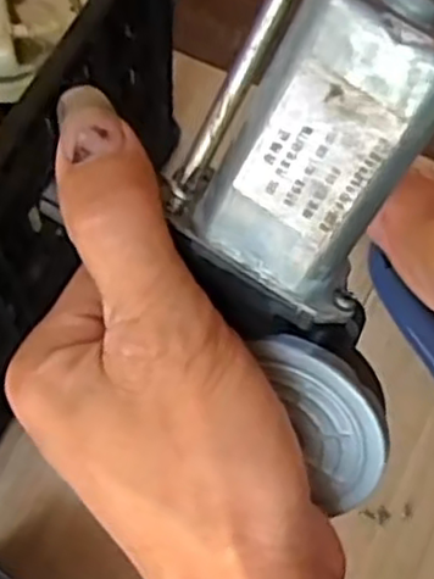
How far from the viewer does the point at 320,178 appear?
0.602 ft

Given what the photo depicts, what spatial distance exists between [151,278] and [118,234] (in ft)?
0.041

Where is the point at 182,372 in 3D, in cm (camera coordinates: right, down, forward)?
(-0.8, 2.0, 18.9)

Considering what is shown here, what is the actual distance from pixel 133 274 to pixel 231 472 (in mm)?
51

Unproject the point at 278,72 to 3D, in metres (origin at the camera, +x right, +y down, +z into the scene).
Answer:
(0.013, -0.044, 0.178)

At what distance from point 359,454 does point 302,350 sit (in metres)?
0.035

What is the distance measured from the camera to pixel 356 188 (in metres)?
0.182

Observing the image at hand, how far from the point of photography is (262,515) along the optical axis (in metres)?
0.187

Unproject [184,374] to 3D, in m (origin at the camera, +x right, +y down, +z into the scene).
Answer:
(-0.007, 0.020, 0.189)

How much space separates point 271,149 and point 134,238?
0.037 meters

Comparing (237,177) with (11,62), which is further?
(11,62)

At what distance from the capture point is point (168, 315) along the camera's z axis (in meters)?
0.190

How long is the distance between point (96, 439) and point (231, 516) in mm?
37

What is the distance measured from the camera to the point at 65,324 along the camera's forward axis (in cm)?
21.8

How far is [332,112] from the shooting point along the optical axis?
176 mm

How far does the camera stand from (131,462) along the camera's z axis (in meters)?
0.193

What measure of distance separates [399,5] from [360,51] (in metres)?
0.011

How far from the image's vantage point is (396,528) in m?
0.696

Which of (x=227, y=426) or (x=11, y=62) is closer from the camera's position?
(x=227, y=426)

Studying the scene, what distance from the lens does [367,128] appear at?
17.4 cm
